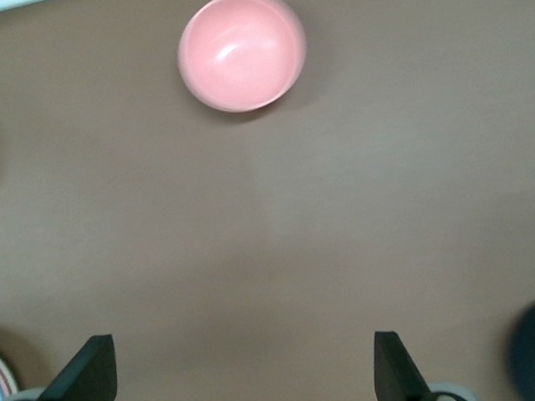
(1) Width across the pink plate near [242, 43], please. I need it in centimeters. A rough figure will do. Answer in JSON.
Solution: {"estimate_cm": 16}
